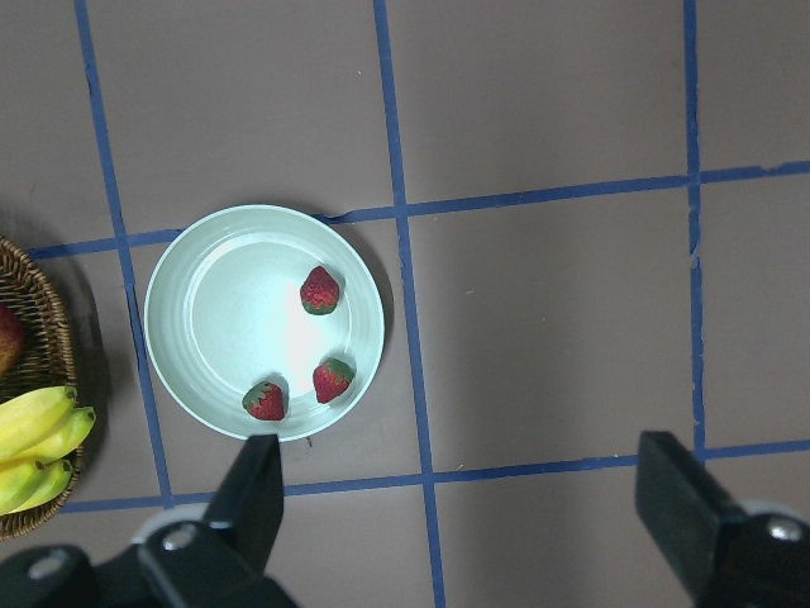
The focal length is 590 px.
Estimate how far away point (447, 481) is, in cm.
52.6
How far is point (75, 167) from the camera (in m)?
0.491
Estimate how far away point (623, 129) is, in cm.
47.2
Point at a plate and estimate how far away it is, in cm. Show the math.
Pixel: (229, 326)
Edges: (144, 315), (384, 329)
Apparent span = sqrt((384 - 144)^2 + (329 - 315)^2) = 240 px
Physical span: about 19.7 cm
Depth = focal length * physical span / apparent span = 590 * 19.7 / 240 = 48.4 cm
